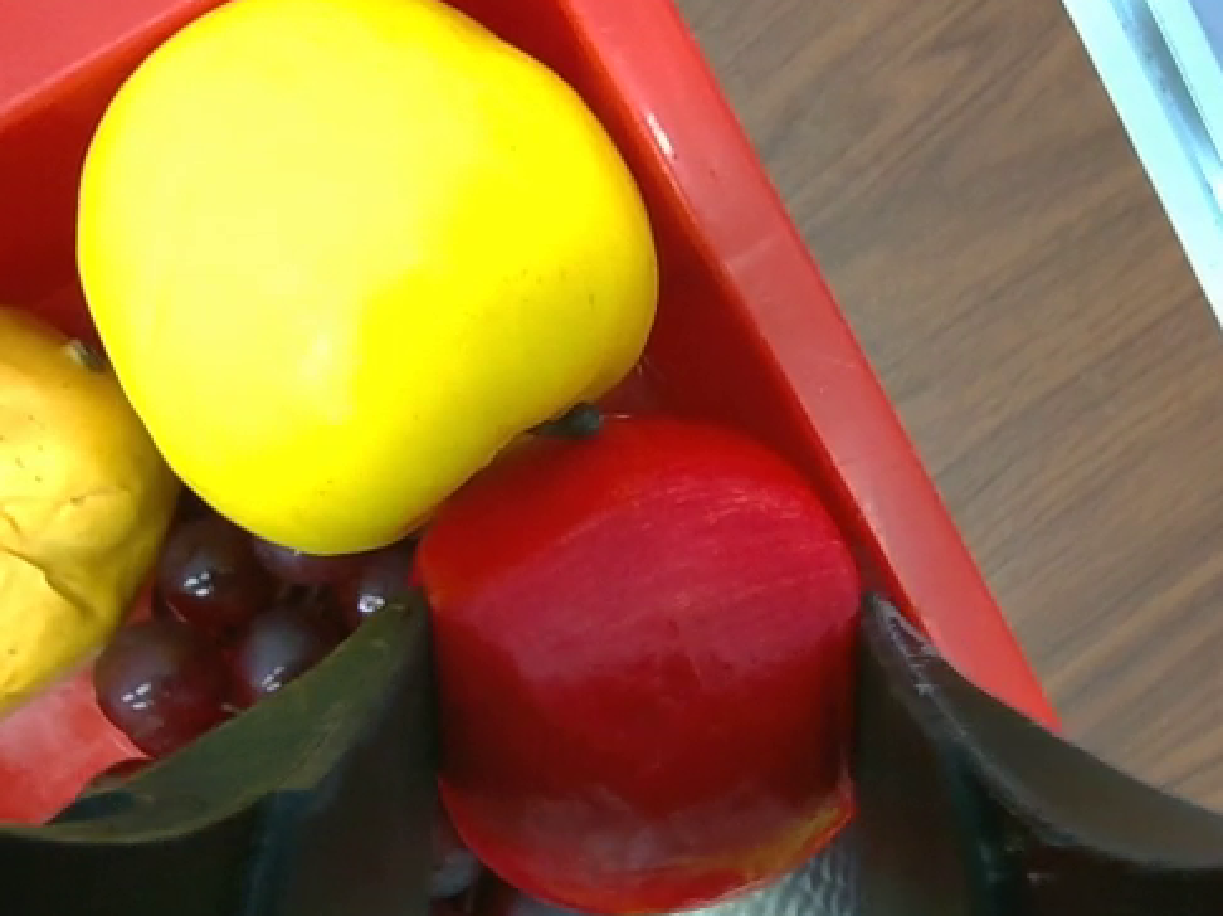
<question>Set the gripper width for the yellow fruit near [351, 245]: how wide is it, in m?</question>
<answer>0.070 m</answer>
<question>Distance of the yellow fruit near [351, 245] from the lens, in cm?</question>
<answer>11.5 cm</answer>
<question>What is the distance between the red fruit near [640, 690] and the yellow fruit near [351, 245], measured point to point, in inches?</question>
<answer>2.6 in</answer>
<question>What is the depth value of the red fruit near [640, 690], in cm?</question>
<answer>12.8 cm</answer>
